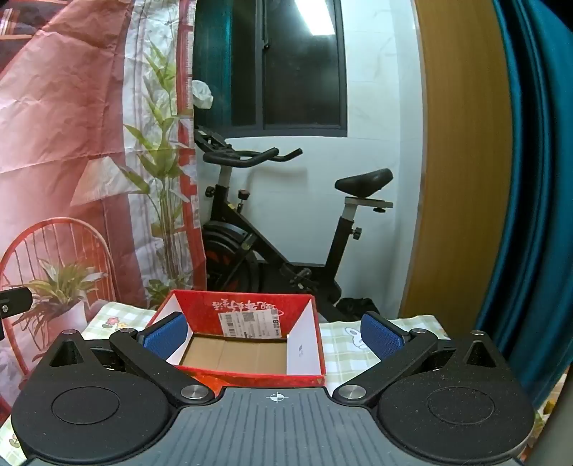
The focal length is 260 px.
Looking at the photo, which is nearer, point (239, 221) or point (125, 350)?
point (125, 350)

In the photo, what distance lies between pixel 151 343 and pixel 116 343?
21 mm

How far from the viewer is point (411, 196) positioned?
98.8 centimetres

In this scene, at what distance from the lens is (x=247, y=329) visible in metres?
0.575

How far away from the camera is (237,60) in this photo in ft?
4.553

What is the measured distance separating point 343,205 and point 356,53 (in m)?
0.823

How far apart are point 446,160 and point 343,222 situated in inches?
21.14

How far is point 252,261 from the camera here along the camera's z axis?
128.2 centimetres

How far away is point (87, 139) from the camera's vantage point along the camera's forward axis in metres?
0.562

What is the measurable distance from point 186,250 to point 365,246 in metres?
0.906

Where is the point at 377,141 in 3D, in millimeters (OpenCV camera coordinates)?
(513, -539, 1182)

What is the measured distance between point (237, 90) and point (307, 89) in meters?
0.449

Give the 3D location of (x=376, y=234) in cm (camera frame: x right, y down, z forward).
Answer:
(54.0, -8.4, 134.1)

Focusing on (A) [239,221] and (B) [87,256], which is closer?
(B) [87,256]

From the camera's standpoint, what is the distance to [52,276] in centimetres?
51.4

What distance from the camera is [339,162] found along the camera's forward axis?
4.210ft

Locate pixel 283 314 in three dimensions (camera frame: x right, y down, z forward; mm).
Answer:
(21, 136, 560)

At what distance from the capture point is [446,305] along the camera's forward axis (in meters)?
0.744

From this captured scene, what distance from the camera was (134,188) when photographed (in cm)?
78.1

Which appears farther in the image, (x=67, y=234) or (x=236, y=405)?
(x=67, y=234)

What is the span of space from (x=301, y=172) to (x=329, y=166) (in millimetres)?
152

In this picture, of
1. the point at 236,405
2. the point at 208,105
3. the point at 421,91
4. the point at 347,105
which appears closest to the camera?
the point at 236,405

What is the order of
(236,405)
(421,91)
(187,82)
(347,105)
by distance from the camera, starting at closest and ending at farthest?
(236,405), (421,91), (187,82), (347,105)
